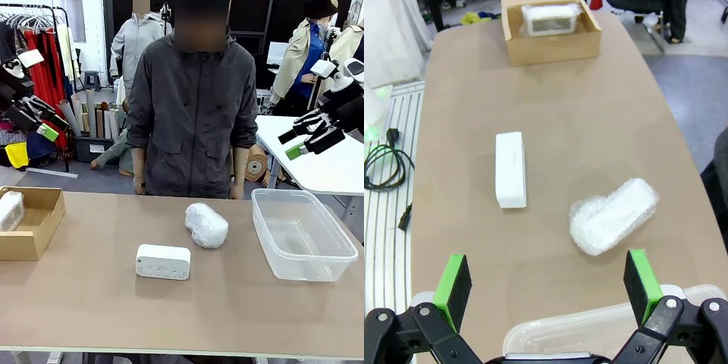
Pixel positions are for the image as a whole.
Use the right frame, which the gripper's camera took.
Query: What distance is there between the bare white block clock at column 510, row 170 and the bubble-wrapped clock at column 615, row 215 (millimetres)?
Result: 191mm
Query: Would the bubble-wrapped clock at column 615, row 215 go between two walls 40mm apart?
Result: nope
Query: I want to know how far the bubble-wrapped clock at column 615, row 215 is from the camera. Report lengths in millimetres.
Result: 443mm
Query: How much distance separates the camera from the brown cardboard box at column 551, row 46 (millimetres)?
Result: 695mm
